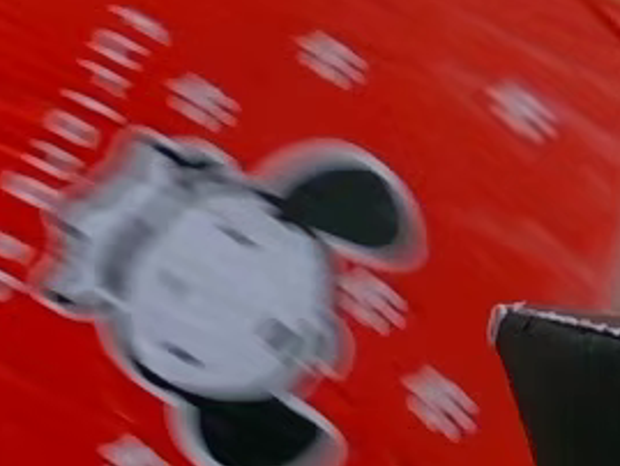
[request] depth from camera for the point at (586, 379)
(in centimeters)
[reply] around 8.9cm
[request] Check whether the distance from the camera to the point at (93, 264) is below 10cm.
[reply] no
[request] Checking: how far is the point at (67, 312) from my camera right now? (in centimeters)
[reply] around 17.4cm
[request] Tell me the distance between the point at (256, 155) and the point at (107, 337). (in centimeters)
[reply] around 5.1cm
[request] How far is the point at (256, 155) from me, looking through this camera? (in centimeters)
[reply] around 19.4cm
